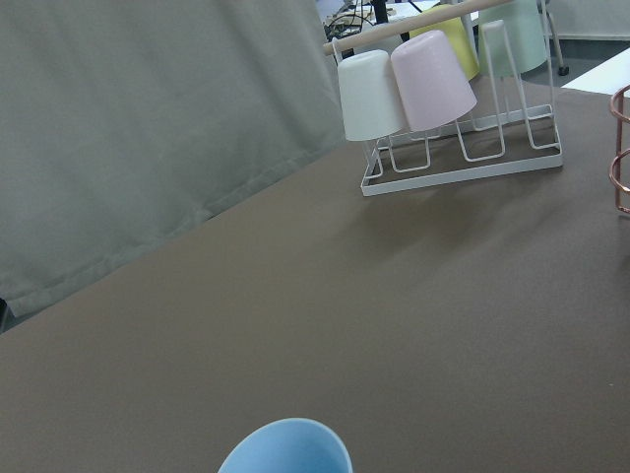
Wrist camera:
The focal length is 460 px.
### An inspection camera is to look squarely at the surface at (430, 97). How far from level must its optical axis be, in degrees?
16 deg.

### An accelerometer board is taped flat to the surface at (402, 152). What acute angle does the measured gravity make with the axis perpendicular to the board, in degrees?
4 deg.

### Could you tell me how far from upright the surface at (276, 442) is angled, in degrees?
25 deg.

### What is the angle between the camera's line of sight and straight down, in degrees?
58 deg.

